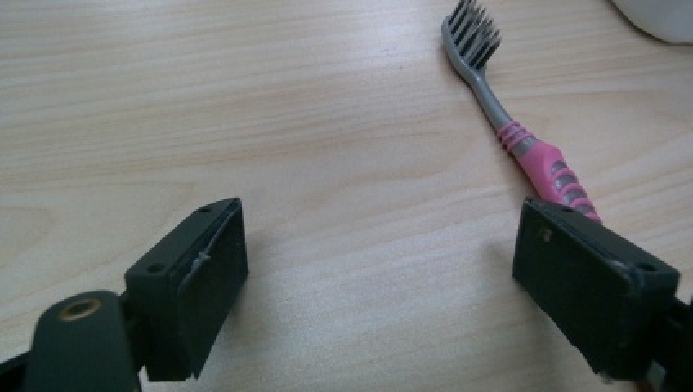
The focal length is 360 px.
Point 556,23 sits 156 millimeters from the camera.
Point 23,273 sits 102 millimeters from the camera.
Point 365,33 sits 151 millimeters from the camera.
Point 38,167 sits 119 millimeters from the camera.
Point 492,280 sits 102 millimeters from the camera.
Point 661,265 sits 59 millimeters from the camera.
